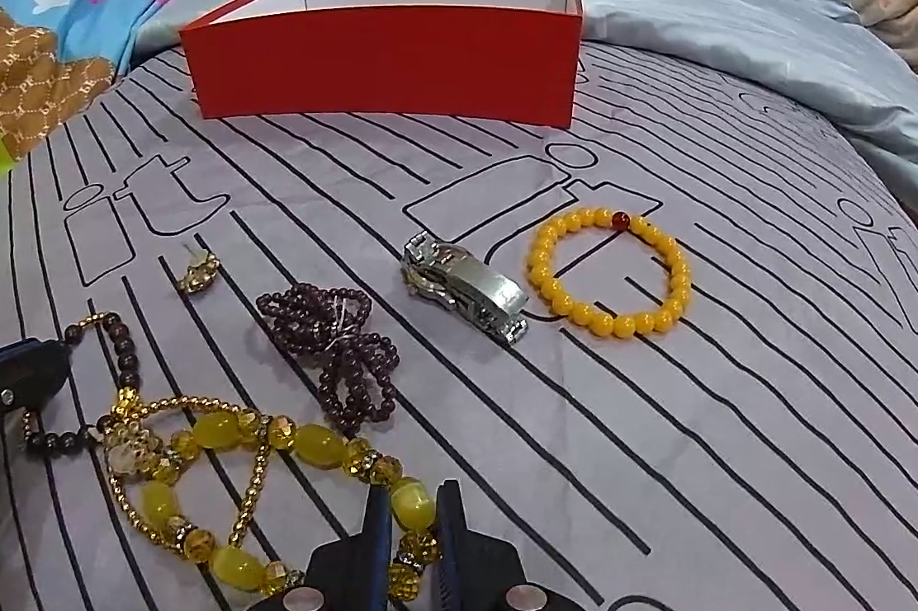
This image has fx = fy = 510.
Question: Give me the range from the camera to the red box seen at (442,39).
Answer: 8.4in

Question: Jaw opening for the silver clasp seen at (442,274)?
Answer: 0.8in

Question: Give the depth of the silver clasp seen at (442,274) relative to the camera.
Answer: 6.3in

